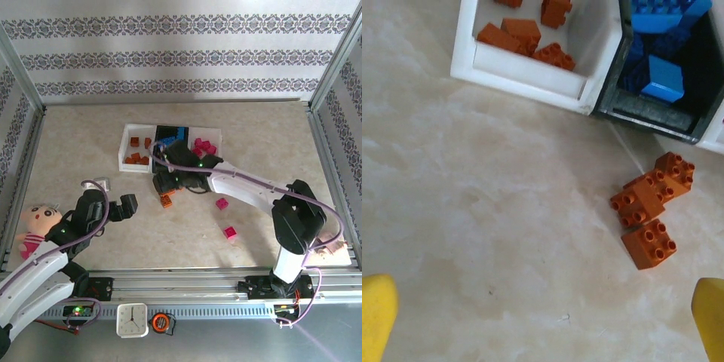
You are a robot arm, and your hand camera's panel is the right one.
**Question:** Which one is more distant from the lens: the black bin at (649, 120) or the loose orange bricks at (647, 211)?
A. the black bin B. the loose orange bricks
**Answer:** A.

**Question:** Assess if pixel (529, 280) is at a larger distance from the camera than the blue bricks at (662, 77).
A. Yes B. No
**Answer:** B.

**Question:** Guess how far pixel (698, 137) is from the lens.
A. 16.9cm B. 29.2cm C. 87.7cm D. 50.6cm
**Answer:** B.

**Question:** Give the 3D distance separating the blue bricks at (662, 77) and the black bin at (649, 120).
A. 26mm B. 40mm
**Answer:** B.

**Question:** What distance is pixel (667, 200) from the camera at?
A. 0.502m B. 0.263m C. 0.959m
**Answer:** B.

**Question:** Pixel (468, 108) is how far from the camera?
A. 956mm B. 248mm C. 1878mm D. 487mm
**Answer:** B.

